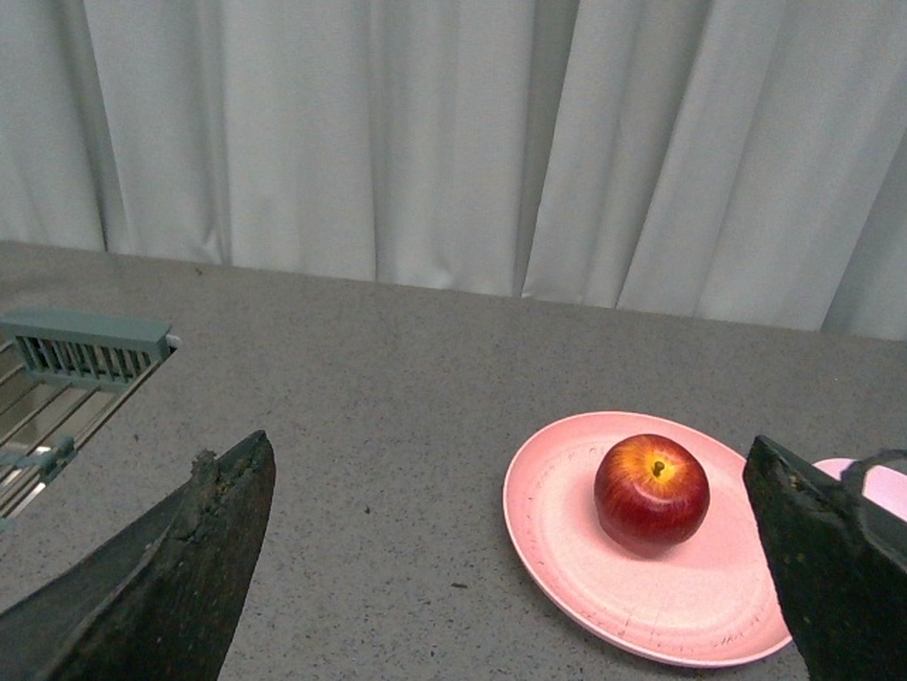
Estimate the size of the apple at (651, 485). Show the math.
Real span ≈ 8.4 cm
Edge pixels: (651, 434), (651, 554)
Apparent span = 554 − 434 = 120 px
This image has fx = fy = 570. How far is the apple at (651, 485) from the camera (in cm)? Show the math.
Depth = focal length × real span ÷ apparent span = 570 × 8.4 ÷ 120 = 39.9 cm
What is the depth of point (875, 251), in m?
0.695
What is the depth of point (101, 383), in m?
0.655
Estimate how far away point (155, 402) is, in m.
0.549
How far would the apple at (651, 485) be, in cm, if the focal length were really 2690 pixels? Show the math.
Depth = focal length × real span ÷ apparent span = 2690 × 8.4 ÷ 120 = 188.3 cm
